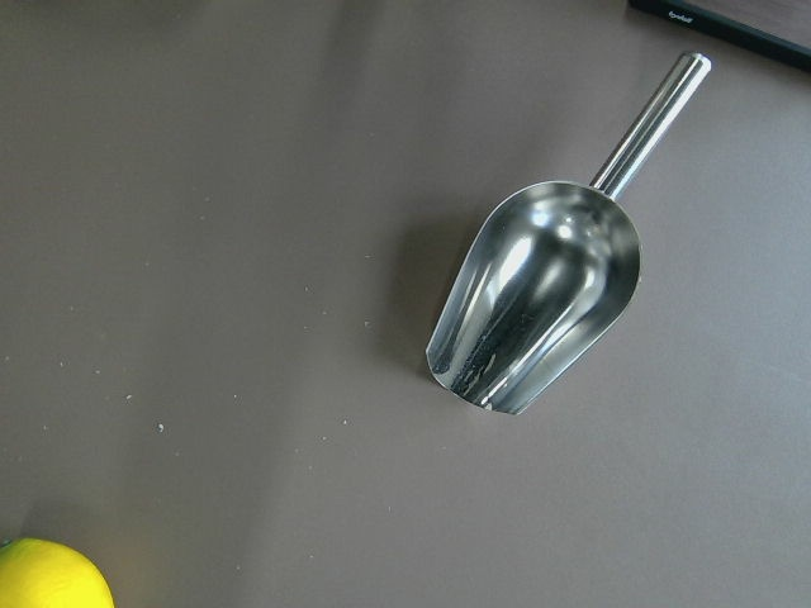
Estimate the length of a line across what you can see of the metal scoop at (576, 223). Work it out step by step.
Real span: about 7.9 cm
Opposite edges: (516, 192), (639, 256)
Span in the image = sqrt((639 - 516)^2 + (256 - 192)^2) = 139 px
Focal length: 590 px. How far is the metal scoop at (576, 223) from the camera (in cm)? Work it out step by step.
Distance from the camera = focal length * real span / span in the image = 590 * 7.9 / 139 = 33.5 cm
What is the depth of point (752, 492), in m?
0.383
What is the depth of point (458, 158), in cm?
37.4
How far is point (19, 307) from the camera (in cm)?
35.7
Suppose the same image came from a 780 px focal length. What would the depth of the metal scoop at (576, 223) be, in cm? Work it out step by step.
Distance from the camera = focal length * real span / span in the image = 780 * 7.9 / 139 = 44.3 cm
